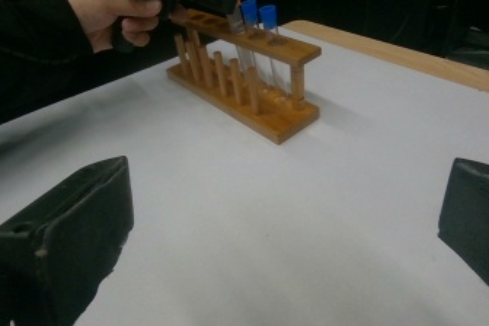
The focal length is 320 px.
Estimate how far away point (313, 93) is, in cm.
40.8
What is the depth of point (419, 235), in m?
0.241
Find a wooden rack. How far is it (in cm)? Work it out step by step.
Pixel: (275, 111)
Endpoints: (234, 116), (258, 37)
Apparent size = sqrt((258 - 234)**2 + (116 - 37)**2) = 83 px
Physical size ~ 9.3 cm
Distance = focal length * physical size / apparent size = 320 * 9.3 / 83 = 35.9 cm
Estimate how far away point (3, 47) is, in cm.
31.1
